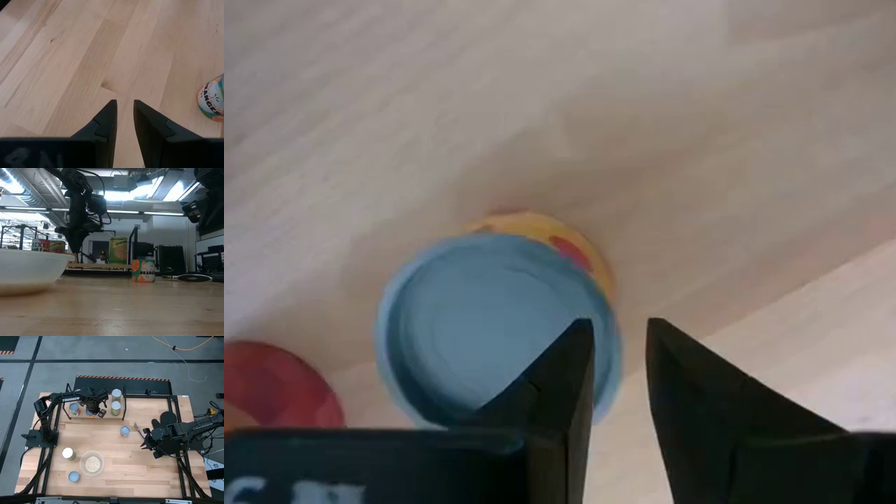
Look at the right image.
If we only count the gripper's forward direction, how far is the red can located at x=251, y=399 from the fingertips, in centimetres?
1.5 centimetres
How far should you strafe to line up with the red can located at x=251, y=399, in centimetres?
left: 10.7 centimetres
